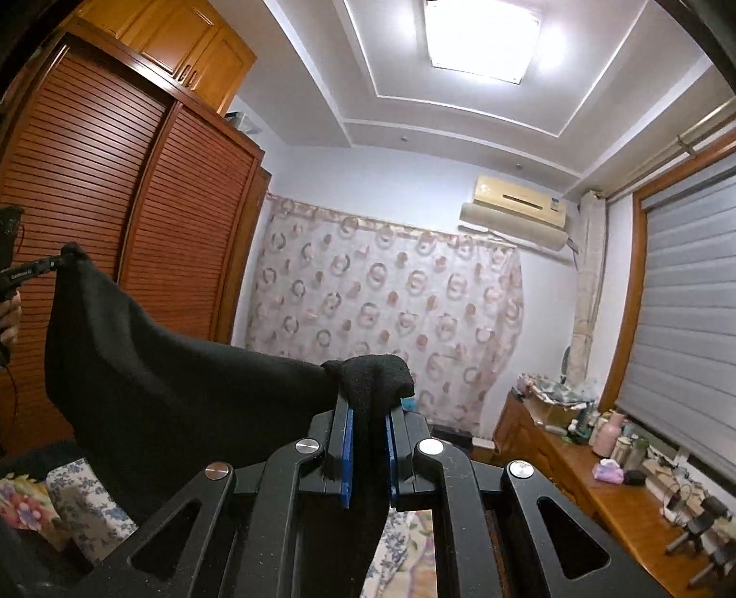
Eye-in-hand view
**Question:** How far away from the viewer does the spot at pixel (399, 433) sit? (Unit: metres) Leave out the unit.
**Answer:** 0.09

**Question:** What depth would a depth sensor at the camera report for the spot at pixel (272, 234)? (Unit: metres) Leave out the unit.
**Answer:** 2.34

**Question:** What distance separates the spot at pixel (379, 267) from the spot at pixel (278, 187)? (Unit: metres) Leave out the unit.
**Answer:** 1.12

